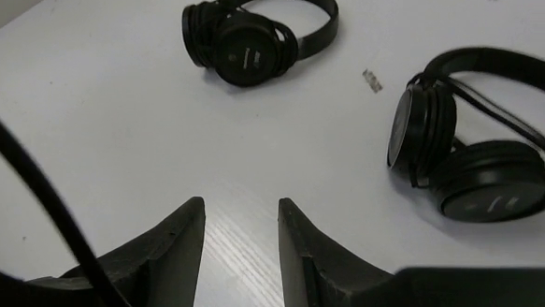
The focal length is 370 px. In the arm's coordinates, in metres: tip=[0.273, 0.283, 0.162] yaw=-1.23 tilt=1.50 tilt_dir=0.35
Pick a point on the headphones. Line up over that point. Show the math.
Headphones: at (250, 49)
Where the gripper would land: (291, 301)
Error right in the image ≈ -0.018 m
Error up in the image ≈ 0.219 m
Image right, in the arm's axes = (cos(yaw), sin(yaw)) = (cos(-1.23), sin(-1.23)) = (0.334, -0.942)
Image up, in the arm's axes = (-sin(yaw), cos(yaw)) = (0.942, 0.334)
Move = error right × image right + error up × image up = -0.018 × (0.334, -0.942) + 0.219 × (0.942, 0.334) = (0.200, 0.090) m
New position = tip + move = (0.273, 0.283) + (0.200, 0.090) = (0.473, 0.373) m
Distance to move = √(0.200² + 0.090²) = 0.219 m
Lined up before moving (within 0.02 m)? 0.219 ≥ 0.02, so no
